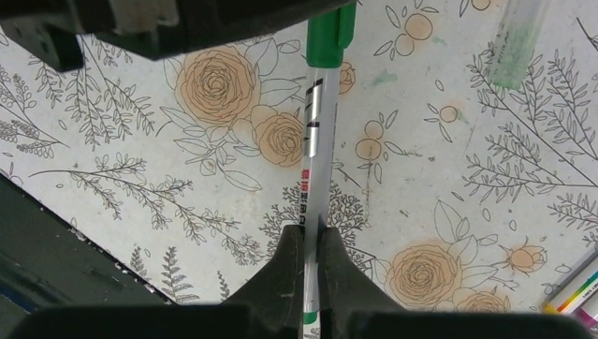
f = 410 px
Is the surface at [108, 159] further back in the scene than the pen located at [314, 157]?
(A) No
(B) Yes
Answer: B
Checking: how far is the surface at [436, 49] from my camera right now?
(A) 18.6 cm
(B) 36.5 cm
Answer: A
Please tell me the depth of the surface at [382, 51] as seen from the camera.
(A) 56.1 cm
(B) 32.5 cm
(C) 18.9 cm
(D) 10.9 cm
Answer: C
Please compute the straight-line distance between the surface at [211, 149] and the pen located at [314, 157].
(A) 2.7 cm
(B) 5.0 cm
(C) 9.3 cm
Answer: C
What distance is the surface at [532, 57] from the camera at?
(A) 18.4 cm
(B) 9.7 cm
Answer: A
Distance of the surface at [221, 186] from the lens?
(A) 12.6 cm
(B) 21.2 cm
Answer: B
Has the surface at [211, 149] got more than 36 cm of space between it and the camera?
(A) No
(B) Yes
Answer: A
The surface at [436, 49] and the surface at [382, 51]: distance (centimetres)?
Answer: 2.5 cm
